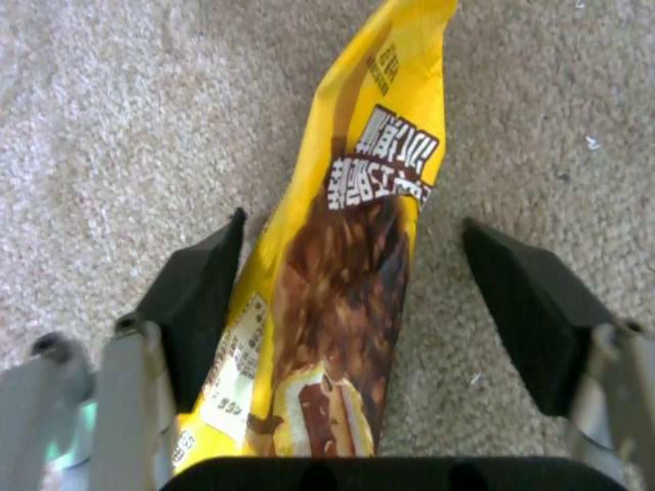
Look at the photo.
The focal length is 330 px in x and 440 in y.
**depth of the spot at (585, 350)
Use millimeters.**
80 millimeters

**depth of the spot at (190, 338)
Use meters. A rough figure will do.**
0.09 meters

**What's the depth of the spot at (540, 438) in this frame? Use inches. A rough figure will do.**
5 inches

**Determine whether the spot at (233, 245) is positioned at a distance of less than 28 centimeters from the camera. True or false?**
true

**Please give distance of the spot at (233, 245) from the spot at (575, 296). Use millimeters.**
108 millimeters

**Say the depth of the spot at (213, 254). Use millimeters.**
108 millimeters

